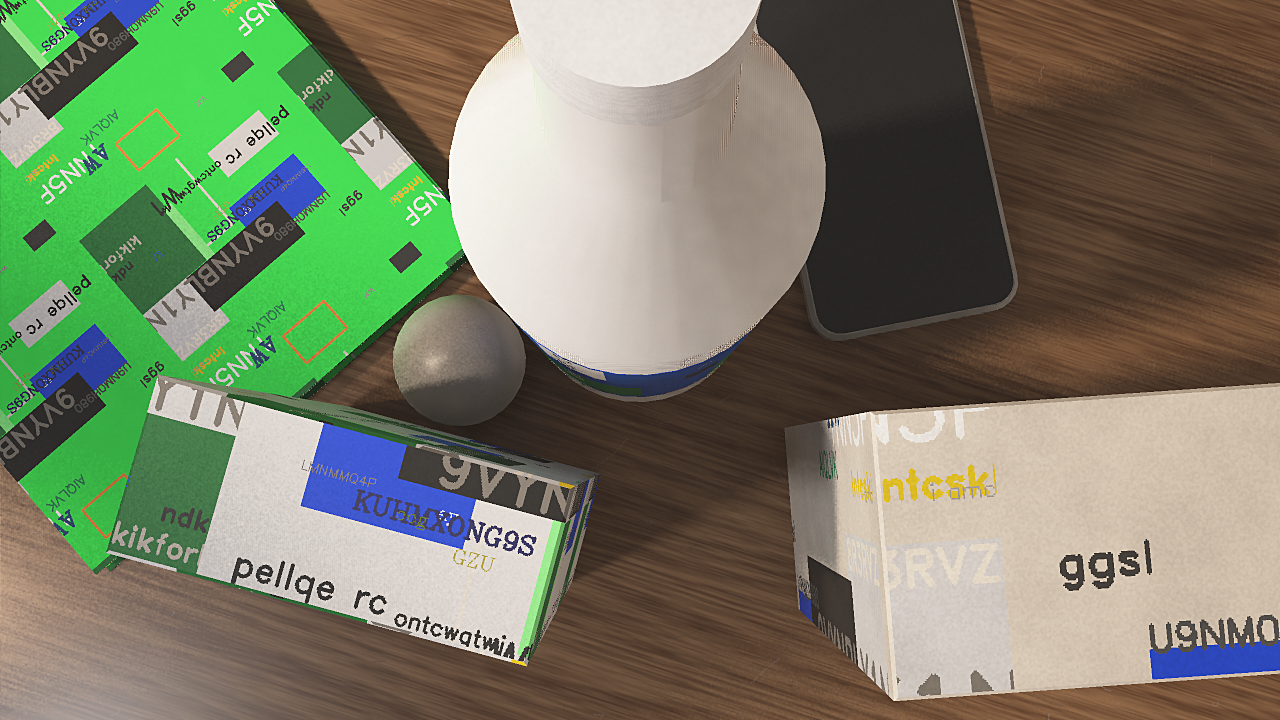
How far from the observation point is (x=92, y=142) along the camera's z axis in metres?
0.44

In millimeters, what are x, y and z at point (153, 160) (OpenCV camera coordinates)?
(-164, -67, 437)

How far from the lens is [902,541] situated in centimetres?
27.6

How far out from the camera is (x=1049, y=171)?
450mm

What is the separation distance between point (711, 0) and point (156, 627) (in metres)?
0.36

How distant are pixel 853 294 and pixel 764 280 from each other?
0.642 feet

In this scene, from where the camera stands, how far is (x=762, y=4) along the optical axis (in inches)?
17.55

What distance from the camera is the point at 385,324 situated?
445 millimetres

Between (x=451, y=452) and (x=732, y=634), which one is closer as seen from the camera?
(x=451, y=452)

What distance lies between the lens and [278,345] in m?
0.43

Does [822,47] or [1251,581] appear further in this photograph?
[822,47]

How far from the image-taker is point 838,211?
1.445 feet

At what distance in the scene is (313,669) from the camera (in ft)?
1.44

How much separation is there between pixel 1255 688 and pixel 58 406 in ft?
1.35

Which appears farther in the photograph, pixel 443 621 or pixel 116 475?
pixel 116 475

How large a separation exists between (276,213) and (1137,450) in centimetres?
28.6

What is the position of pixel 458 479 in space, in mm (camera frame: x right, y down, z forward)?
(-37, 24, 266)

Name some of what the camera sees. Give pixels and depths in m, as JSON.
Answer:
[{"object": "box", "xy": [354, 515], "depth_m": 0.266}]
